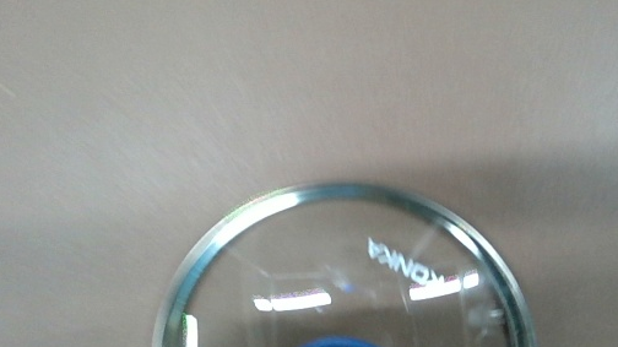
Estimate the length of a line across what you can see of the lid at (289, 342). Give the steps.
Actual size ≈ 17.5 cm
Opposite edges: (155, 342), (534, 342)
Size in the image = 534 − 155 = 379 px
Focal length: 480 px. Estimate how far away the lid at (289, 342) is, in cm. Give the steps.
Depth = focal length × actual size ÷ size in the image = 480 × 17.5 ÷ 379 = 22.2 cm
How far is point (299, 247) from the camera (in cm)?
21.7
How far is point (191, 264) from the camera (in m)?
0.22
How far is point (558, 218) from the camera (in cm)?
21.4
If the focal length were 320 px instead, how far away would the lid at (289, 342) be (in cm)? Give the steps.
Depth = focal length × actual size ÷ size in the image = 320 × 17.5 ÷ 379 = 14.8 cm
